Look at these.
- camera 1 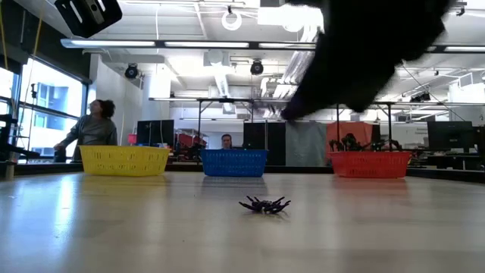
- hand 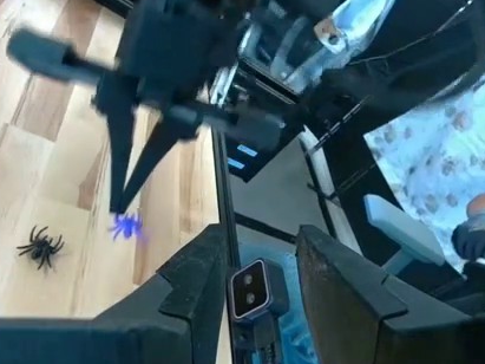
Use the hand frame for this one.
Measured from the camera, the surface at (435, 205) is 198.5 centimetres away.
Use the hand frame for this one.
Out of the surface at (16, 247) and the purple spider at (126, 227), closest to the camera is the surface at (16, 247).
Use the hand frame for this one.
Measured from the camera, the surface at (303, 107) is 75.3 centimetres away.
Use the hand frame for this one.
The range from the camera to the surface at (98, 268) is 29.8 centimetres.
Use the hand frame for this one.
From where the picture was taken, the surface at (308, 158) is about 291.4 centimetres away.
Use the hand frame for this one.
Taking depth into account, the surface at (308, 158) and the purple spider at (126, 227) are 265.7 centimetres apart.
